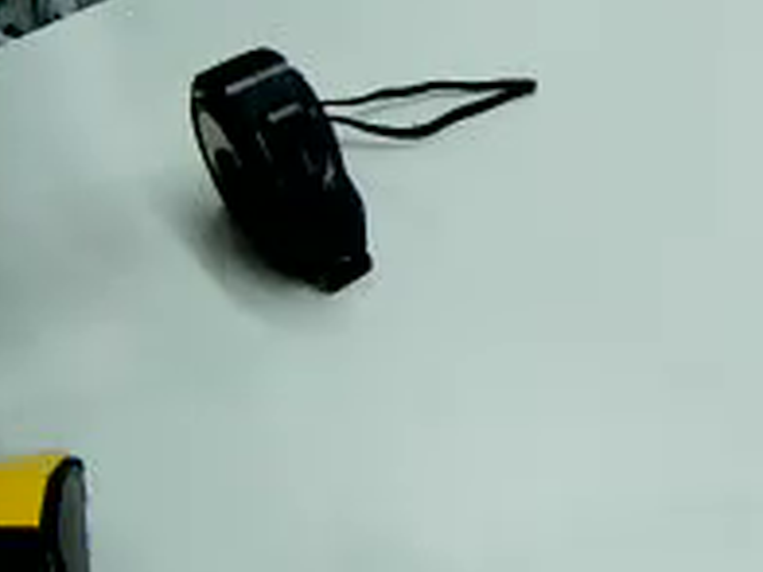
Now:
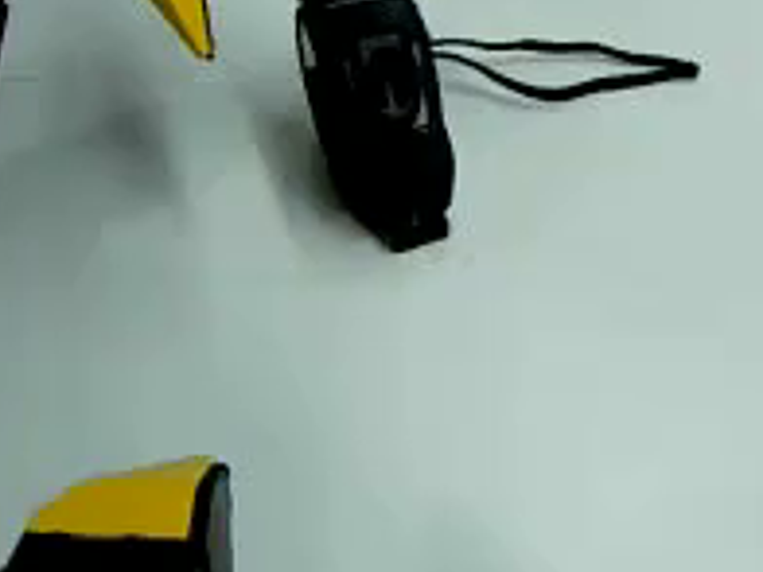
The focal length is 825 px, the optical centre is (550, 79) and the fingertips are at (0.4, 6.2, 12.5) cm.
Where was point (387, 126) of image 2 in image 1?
[301, 186]
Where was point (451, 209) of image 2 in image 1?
[369, 246]
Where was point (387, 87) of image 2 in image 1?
[301, 151]
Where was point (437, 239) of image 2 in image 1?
[363, 274]
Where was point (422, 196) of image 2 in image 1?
[343, 240]
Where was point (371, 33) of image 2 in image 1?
[274, 107]
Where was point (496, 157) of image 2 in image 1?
[387, 196]
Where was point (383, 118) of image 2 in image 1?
[299, 180]
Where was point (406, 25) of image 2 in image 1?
[300, 94]
